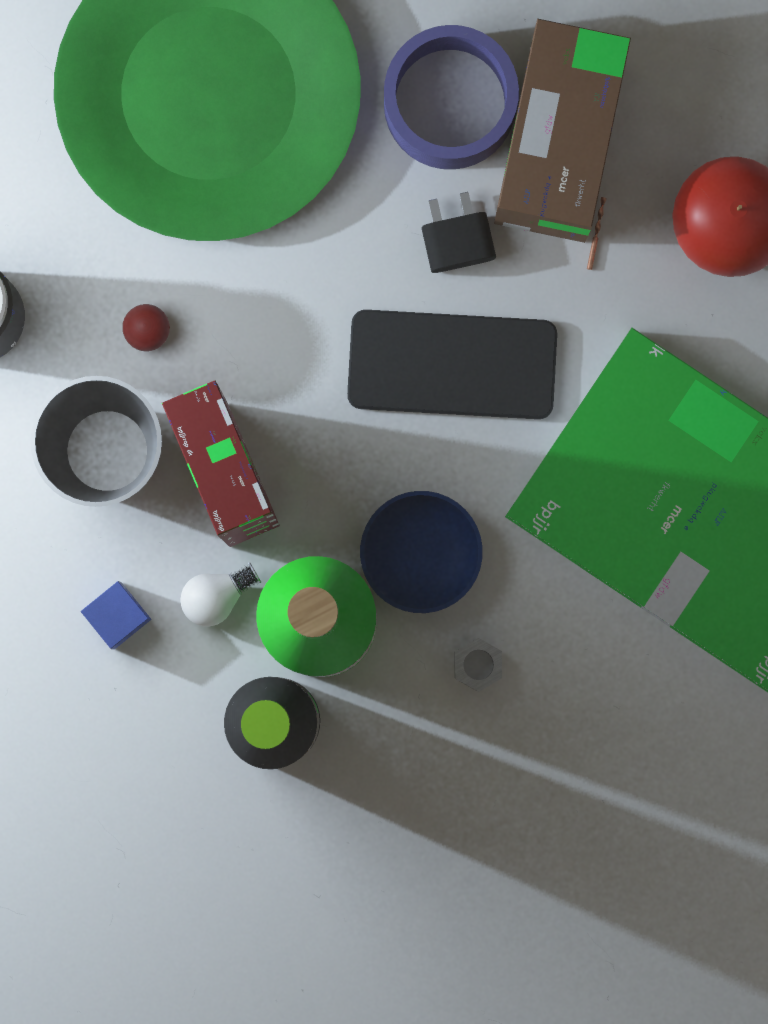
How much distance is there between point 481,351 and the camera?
2312 millimetres

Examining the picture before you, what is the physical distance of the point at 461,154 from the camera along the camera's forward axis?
2279 mm

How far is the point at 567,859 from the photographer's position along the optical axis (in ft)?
7.550

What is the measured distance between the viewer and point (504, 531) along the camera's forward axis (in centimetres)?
231.3

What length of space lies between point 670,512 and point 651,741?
0.522ft

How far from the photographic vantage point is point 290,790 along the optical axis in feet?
7.558

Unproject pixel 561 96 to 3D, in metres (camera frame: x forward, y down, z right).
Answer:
(2.248, -0.279, 0.119)

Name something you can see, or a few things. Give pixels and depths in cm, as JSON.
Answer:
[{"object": "bottle", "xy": [317, 616], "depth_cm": 200.9}, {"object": "plug", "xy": [457, 238], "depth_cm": 230.0}]

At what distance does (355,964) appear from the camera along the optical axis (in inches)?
90.45

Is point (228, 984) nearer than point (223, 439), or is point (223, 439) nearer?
point (223, 439)

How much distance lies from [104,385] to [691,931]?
0.548 m

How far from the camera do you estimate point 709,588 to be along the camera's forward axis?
2284 millimetres

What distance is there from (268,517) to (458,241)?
0.857 feet

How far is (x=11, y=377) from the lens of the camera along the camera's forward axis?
91.29 inches

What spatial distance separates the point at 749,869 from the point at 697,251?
0.425m

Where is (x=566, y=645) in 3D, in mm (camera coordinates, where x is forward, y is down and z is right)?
(2309, 92, 126)

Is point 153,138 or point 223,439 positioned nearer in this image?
point 223,439
